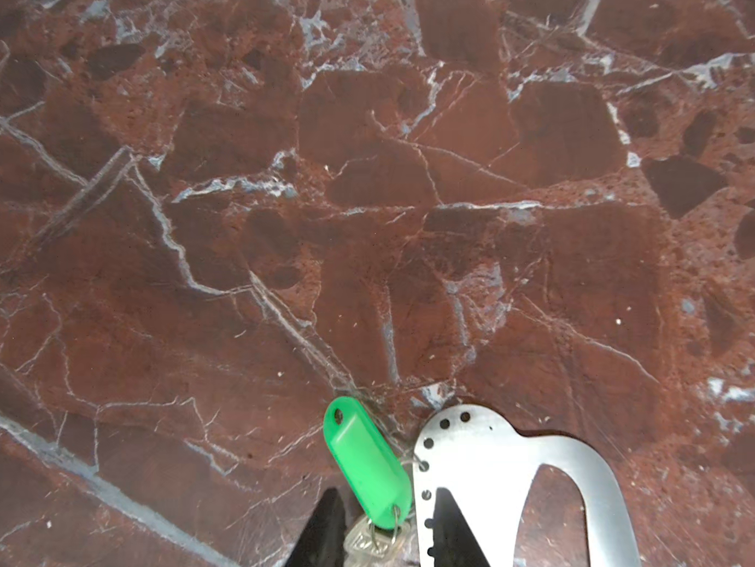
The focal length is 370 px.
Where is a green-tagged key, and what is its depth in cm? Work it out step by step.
Location: (372, 469)
Edge pixels: (345, 475), (390, 448)
Apparent size = √((390 − 345)² + (475 − 448)²) = 52 px
Actual size ≈ 1.9 cm
Depth = focal length × actual size ÷ apparent size = 370 × 1.9 ÷ 52 = 13.5 cm
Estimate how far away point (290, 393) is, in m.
0.155
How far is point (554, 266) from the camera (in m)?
0.151
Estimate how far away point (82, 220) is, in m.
0.167
